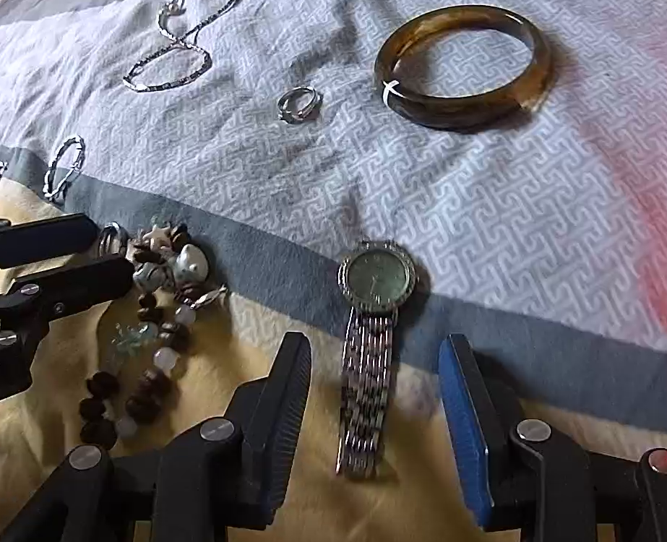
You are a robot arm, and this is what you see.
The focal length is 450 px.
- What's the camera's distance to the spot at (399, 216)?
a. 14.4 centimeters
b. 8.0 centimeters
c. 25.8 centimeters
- a.
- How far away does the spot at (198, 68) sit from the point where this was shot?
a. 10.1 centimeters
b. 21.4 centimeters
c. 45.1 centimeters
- b.
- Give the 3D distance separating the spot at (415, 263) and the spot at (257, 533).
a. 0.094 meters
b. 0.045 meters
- a.
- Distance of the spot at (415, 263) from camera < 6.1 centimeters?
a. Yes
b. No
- b.
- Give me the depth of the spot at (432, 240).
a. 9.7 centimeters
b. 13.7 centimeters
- b.
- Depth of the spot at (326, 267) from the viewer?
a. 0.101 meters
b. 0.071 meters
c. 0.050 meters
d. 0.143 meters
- d.
